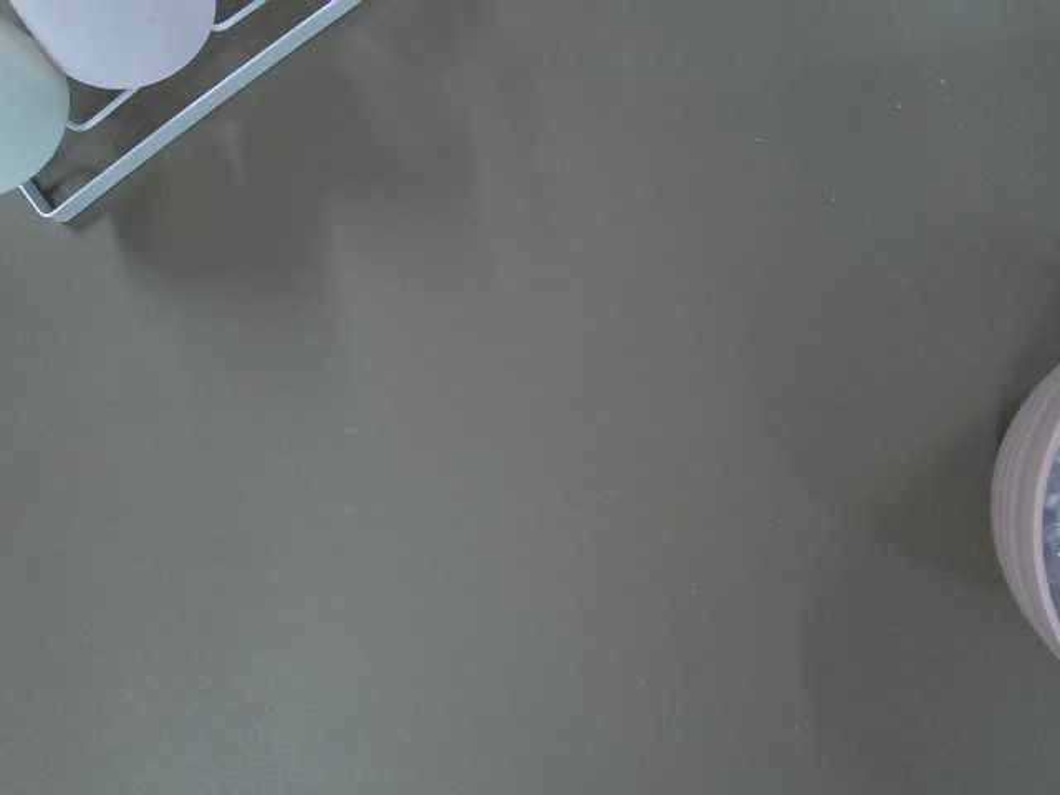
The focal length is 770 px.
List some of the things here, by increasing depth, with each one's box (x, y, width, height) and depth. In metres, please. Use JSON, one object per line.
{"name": "white cup", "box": [12, 0, 203, 89], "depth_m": 0.301}
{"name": "white wire rack", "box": [20, 0, 341, 222], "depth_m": 0.408}

